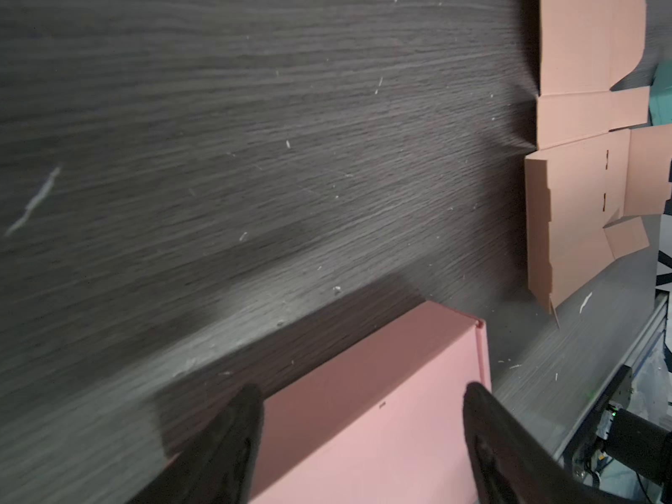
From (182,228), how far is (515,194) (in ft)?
0.752

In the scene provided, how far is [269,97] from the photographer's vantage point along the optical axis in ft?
0.393

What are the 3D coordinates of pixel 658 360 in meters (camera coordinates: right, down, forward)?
(0.618, 0.195, 0.493)

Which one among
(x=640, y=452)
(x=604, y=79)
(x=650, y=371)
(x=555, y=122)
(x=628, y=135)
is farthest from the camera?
(x=650, y=371)

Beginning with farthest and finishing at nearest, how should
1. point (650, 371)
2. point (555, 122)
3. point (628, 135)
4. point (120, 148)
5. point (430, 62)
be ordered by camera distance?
point (650, 371) > point (628, 135) > point (555, 122) > point (430, 62) > point (120, 148)

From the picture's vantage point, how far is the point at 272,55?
11.8 centimetres

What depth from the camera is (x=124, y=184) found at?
0.104 m

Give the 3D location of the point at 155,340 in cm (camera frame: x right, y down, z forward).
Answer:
(-6.9, 3.1, 11.6)

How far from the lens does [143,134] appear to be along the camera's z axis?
10.4cm

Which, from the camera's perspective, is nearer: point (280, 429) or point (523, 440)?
point (523, 440)

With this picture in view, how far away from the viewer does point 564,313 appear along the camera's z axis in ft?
0.936

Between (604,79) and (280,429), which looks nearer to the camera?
(280,429)

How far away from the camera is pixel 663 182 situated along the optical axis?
0.285 meters

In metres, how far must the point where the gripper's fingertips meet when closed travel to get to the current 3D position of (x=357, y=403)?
0.028

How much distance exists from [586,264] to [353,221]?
28.9 centimetres

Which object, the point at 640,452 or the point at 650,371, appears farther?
the point at 650,371

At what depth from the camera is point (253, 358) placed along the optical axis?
13.5cm

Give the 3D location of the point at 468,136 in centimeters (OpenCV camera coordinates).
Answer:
(8.9, -7.2, 17.8)

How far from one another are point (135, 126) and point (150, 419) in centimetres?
10.4

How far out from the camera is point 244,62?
0.374ft

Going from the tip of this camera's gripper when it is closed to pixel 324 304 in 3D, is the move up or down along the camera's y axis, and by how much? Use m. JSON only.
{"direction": "up", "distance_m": 0.022}

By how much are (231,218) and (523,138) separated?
22.1 cm

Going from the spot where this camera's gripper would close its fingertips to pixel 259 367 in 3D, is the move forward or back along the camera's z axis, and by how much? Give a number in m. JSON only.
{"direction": "forward", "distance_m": 0.041}

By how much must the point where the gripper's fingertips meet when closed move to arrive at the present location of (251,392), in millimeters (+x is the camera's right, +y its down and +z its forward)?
(-34, -6, -3)

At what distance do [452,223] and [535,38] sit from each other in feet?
0.501

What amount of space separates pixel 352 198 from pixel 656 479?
0.498 metres

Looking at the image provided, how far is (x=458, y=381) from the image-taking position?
144 mm
